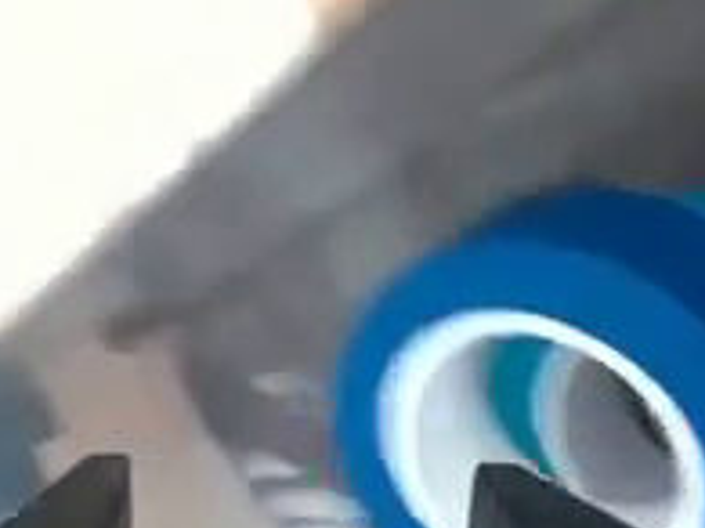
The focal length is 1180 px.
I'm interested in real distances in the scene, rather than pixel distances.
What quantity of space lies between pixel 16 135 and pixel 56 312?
1.76 inches

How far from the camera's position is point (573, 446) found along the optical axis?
160 mm

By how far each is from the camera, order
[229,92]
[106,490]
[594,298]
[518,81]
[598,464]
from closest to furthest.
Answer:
[106,490] → [594,298] → [598,464] → [518,81] → [229,92]

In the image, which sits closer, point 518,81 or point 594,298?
point 594,298

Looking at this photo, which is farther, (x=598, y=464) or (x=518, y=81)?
(x=518, y=81)

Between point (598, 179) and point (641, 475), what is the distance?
0.055 meters

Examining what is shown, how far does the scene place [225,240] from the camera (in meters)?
0.244

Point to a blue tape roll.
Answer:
(645, 392)

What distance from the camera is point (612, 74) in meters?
0.189

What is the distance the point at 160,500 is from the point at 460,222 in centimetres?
11.9

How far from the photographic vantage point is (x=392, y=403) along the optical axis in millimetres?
158

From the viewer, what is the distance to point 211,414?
0.265 meters

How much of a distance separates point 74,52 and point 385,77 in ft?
0.246

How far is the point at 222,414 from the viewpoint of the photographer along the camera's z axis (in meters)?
0.264

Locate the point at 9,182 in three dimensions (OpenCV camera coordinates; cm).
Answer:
(-8.2, -1.9, 27.3)

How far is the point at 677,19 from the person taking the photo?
0.181 m

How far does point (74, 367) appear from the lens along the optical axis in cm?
28.6

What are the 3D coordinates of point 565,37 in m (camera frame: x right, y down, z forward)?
(0.032, -0.035, 0.190)
